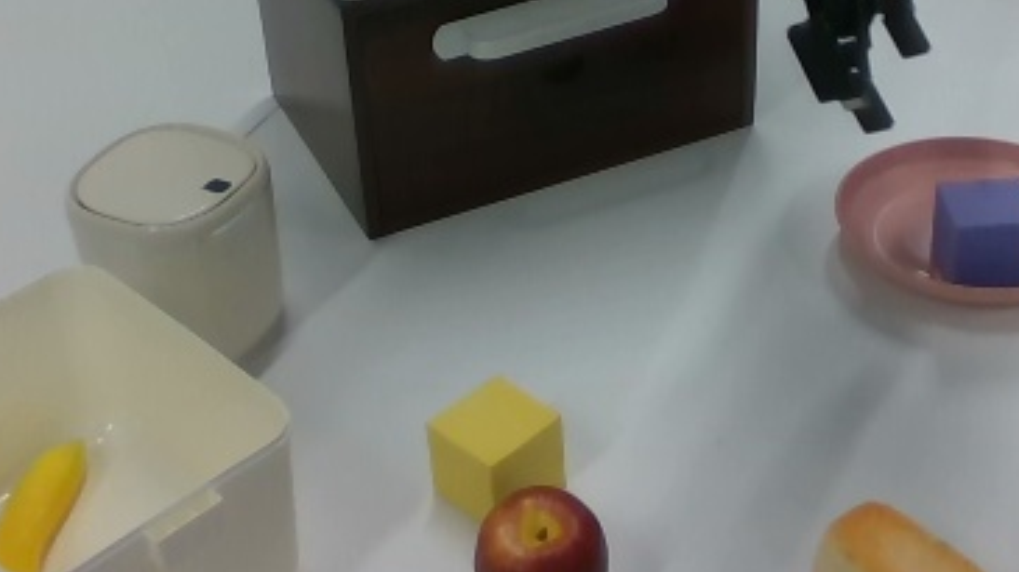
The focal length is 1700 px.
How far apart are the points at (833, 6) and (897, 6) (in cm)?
10.0
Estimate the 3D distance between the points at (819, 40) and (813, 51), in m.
0.01
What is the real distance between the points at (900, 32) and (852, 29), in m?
0.09
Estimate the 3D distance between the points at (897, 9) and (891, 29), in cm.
1.7
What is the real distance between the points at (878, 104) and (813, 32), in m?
0.08
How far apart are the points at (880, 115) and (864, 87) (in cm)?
2.9
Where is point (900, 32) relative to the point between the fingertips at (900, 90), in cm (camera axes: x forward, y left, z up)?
2.3, -0.6, 4.3
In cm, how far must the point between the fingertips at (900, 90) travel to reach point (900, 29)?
5.0
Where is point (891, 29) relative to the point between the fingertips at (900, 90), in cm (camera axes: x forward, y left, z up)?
2.5, -0.1, 4.5
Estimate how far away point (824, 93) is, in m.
1.14
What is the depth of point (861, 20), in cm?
114.2
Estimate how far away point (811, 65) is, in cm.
113.1
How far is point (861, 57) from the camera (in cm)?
114.3
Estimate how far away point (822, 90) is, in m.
1.14
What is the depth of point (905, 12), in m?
1.21
